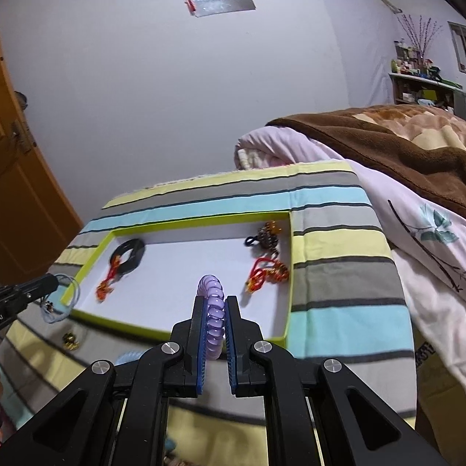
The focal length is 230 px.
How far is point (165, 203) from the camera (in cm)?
43.5
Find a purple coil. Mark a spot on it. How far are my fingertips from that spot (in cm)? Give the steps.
Where the fingertips would meet: pixel (215, 308), depth ≈ 12.9 cm
Purple coil: pixel (213, 312), depth ≈ 11.3 cm
Forward = object depth − fingertip depth = 11.3 − 12.9 = -1.6 cm
Right of the fingertips ≈ -0.1 cm
Down from the fingertips ≈ -0.2 cm
Straight-line distance = √(forward² + right² + down²) = √((-1.6)² + (-0.1)² + (-0.2)²) = 1.6 cm
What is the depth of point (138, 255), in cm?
30.7
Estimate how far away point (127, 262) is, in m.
0.29
